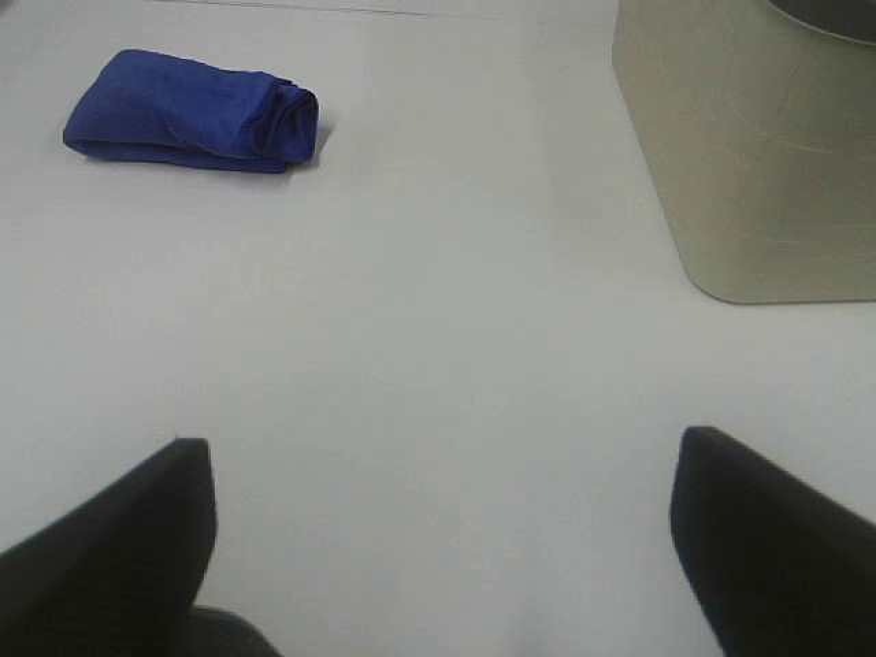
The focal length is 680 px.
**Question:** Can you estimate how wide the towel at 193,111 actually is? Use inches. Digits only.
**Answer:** 3.2

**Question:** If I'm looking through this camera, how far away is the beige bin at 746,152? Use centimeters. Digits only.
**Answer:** 34.8

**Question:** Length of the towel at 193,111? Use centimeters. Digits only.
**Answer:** 18.0

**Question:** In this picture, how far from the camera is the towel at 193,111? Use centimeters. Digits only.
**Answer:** 49.9

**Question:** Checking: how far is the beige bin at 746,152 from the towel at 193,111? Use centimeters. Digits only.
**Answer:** 37.0

